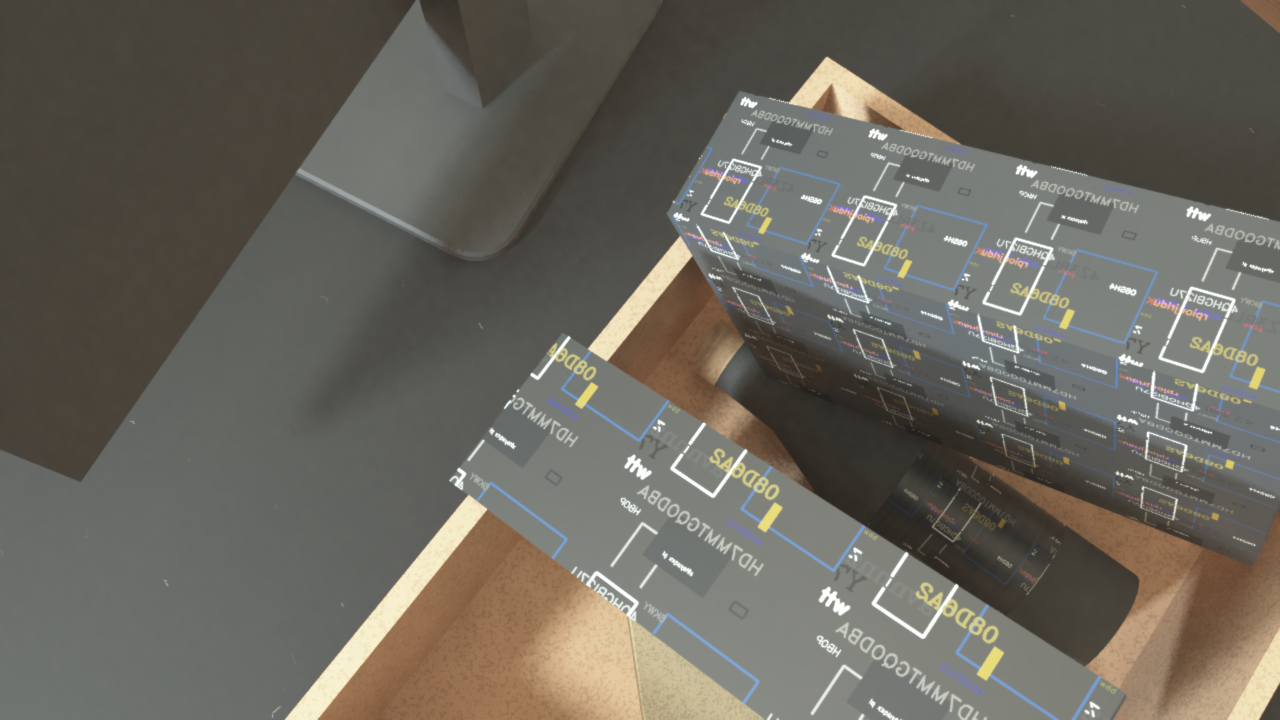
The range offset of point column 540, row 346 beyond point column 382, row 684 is 0.104 m.
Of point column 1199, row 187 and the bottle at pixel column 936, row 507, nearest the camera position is the bottle at pixel column 936, row 507.
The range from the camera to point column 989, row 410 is 0.428 m.
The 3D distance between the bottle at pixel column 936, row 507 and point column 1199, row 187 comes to 0.274 m.
